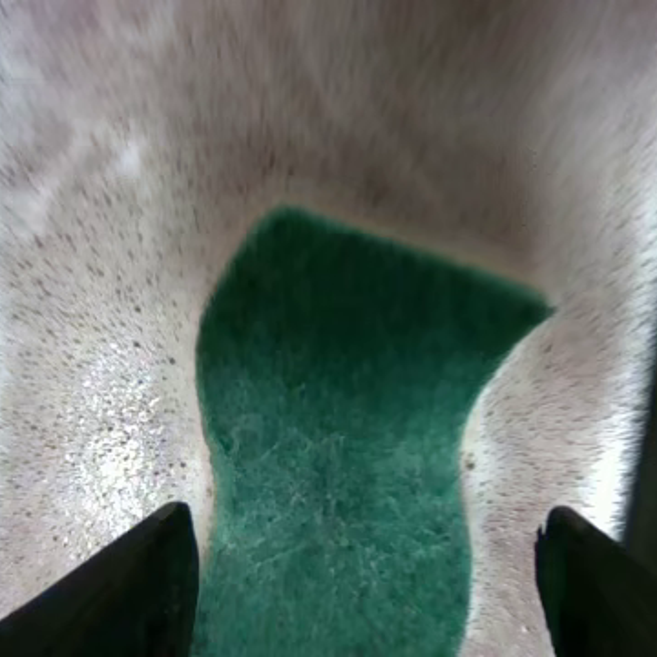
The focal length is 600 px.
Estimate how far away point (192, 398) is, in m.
0.149
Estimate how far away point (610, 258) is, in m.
0.151
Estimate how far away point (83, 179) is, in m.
0.140
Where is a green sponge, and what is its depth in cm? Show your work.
Location: (360, 334)
Opposite edges: (203, 420), (458, 487)
Apparent size = sqrt((458 - 203)**2 + (487 - 420)**2) = 264 px
True size ~ 6.1 cm
Distance from the camera = focal length * true size / apparent size = 600 * 6.1 / 264 = 13.9 cm
